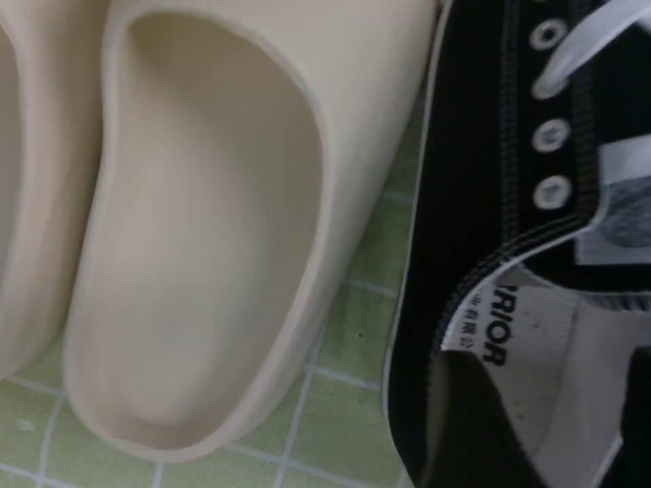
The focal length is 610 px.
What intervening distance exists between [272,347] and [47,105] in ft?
0.39

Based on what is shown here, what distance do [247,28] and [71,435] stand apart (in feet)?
0.64

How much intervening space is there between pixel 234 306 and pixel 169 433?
5.6 centimetres

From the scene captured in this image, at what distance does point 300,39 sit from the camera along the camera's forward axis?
193 mm

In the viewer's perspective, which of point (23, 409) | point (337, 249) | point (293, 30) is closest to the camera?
point (293, 30)

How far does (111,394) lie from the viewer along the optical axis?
0.24m

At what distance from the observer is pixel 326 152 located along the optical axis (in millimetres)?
203

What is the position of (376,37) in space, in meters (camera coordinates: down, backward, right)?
(-0.073, -0.221, 0.018)

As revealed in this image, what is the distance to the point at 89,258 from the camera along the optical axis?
0.23 metres

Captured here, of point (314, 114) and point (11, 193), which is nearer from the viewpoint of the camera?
point (314, 114)

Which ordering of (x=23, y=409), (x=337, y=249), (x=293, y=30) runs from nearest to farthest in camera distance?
(x=293, y=30) < (x=337, y=249) < (x=23, y=409)

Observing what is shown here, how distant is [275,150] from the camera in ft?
0.83

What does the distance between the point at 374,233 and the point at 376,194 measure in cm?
2.3

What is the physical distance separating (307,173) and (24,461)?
18.1 cm

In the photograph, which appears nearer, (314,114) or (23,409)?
(314,114)

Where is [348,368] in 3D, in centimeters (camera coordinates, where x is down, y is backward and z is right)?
(5.4, -26.6, 1.0)

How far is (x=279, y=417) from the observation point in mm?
266

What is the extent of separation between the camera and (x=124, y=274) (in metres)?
0.24

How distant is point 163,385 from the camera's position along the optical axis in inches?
9.78

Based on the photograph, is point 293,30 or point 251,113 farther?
point 251,113

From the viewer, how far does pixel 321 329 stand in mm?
263

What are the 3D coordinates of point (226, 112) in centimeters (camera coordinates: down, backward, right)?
(-5.5, -25.4, -4.1)

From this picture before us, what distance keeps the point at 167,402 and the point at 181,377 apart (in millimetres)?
11
